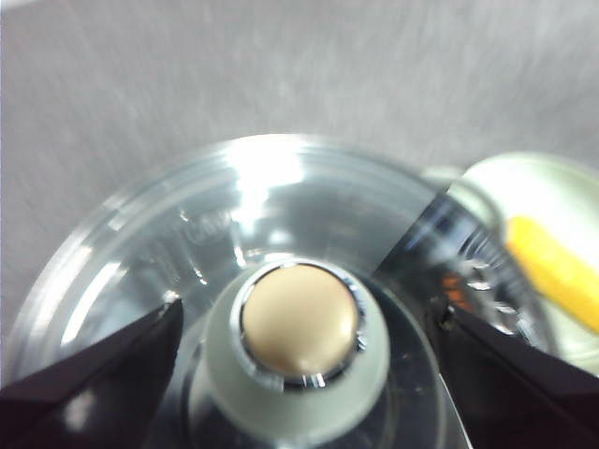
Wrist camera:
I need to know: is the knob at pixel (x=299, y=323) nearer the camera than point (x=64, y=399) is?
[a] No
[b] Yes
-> a
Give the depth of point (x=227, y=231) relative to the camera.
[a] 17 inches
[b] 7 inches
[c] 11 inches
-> c
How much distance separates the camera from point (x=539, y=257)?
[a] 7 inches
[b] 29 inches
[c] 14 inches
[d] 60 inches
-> c
